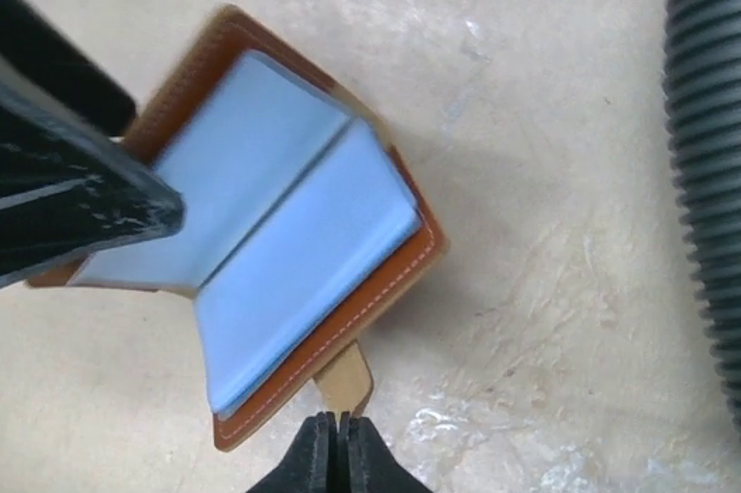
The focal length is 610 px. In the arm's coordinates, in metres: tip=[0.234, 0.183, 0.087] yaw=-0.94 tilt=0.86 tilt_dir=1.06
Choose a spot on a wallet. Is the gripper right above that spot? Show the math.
Wallet: pixel (310, 237)
Spot straight below the gripper: (436, 359)
Gap right in the image ~ -0.028 m
Gap up in the image ~ 0.041 m
Image right, in the arm's axes = (cos(yaw), sin(yaw)) = (cos(-0.94), sin(-0.94)) = (0.590, -0.808)
Image up, in the arm's axes = (-sin(yaw), cos(yaw)) = (0.808, 0.590)
Move = gap right * image right + gap up * image up = -0.028 * (0.590, -0.808) + 0.041 * (0.808, 0.590) = (0.017, 0.047) m
Target = tip + move = (0.234, 0.183) + (0.017, 0.047) = (0.251, 0.230) m
Length of the move = sqrt(0.017**2 + 0.047**2) = 0.050 m
Lined up (within 0.02 m)? 0.050 >= 0.02, so no
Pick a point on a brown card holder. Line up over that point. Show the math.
Brown card holder: pixel (327, 357)
Spot straight below the gripper: (436, 359)
Gap right in the image ~ -0.017 m
Gap up in the image ~ 0.007 m
Image right, in the arm's axes = (cos(yaw), sin(yaw)) = (cos(-0.94), sin(-0.94)) = (0.590, -0.808)
Image up, in the arm's axes = (-sin(yaw), cos(yaw)) = (0.808, 0.590)
Move = gap right * image right + gap up * image up = -0.017 * (0.590, -0.808) + 0.007 * (0.808, 0.590) = (-0.004, 0.018) m
Target = tip + move = (0.234, 0.183) + (-0.004, 0.018) = (0.230, 0.201) m
Length of the move = sqrt((-0.004)**2 + 0.018**2) = 0.018 m
Lined up to begin with (within 0.02 m)? 0.018 < 0.02, so yes
